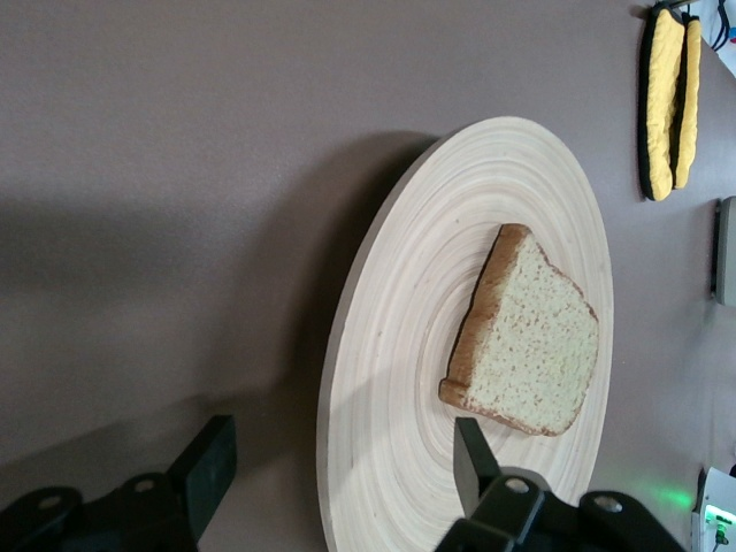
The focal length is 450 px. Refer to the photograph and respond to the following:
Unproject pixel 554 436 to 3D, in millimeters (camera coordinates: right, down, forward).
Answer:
(142, 120, 343)

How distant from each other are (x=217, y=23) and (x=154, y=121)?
49 mm

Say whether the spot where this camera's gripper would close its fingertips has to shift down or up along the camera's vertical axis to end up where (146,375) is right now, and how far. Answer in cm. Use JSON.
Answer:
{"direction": "up", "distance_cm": 2.8}

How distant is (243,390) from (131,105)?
0.12 m

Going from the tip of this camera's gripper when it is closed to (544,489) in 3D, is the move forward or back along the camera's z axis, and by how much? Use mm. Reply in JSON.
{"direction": "back", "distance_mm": 51}

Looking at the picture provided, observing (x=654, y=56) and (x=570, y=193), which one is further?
(x=654, y=56)

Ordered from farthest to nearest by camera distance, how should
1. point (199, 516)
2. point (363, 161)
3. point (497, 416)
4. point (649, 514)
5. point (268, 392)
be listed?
point (497, 416)
point (363, 161)
point (268, 392)
point (199, 516)
point (649, 514)

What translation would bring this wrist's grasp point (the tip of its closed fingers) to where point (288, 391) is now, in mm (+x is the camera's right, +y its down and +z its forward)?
(-28, -12, 40)

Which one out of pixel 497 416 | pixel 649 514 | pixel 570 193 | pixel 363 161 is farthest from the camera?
pixel 570 193

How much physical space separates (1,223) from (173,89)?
0.07 meters

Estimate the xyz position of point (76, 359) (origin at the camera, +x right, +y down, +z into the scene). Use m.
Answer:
(-0.096, 0.026, 0.144)

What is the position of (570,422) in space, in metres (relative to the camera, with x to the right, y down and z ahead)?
(0.150, 0.107, 0.334)

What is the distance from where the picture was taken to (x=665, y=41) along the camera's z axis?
0.55 meters

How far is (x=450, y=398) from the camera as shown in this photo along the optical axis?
0.26m

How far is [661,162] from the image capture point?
1.890 ft

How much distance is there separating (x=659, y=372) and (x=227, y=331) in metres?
0.74

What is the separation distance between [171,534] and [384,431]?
14.4cm

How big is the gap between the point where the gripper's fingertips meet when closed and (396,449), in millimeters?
74

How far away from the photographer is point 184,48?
0.16m

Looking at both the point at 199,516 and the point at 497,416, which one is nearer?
the point at 199,516

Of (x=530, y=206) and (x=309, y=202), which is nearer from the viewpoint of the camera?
(x=309, y=202)

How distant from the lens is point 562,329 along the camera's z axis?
316 millimetres

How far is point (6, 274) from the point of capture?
0.13 metres

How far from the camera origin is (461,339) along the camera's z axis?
27.0 cm

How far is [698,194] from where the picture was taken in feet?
2.79

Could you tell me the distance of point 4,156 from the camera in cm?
12.9

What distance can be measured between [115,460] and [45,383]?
3.6cm
